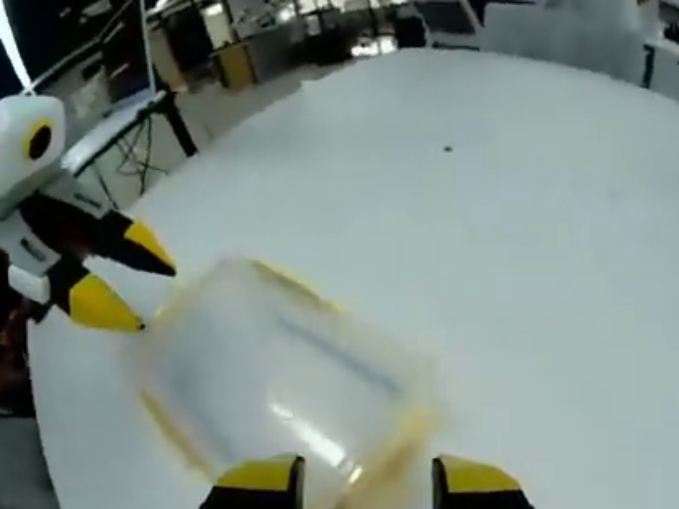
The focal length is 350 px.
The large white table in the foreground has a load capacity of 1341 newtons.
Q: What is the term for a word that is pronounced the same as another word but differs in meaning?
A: Such a word is called a homophone.
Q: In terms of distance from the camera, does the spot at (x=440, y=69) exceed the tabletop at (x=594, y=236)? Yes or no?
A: yes
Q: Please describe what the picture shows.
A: The picture shows a blurred, translucent container with yellow edges on a large white table, with yellow-tipped gripper fingers at the bottom, another robotic gripper at the left, and a cluttered room in the background.
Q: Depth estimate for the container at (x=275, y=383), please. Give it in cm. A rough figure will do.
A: 23 cm
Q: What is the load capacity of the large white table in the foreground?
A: 1341 newtons
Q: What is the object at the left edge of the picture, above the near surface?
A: A robotic gripper with yellow tips
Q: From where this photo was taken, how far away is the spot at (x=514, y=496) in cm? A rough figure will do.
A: 7 cm
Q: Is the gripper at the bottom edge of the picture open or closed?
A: It is open
